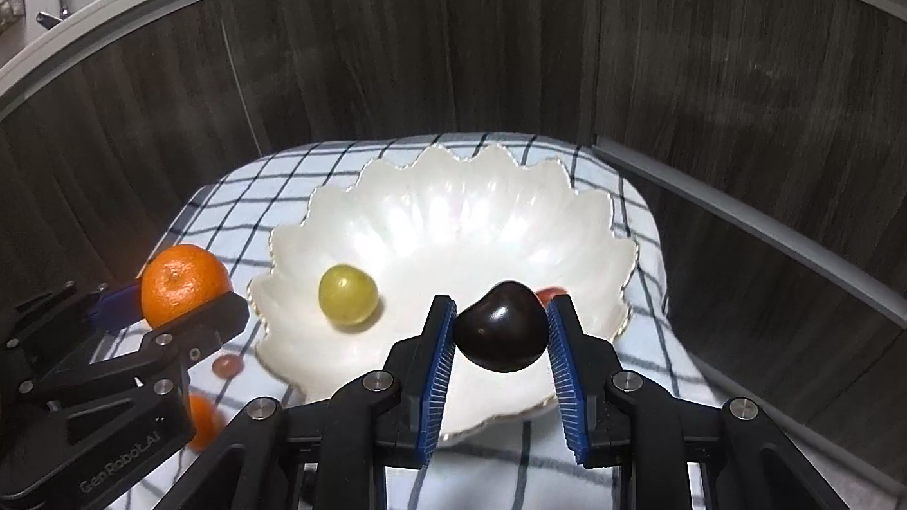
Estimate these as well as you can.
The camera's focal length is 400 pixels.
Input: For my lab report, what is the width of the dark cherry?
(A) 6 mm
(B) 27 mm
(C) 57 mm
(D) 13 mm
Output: (B)
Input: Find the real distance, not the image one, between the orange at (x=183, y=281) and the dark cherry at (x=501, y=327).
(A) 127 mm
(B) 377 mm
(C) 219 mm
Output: (A)
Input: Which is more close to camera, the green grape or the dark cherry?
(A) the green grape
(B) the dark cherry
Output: (B)
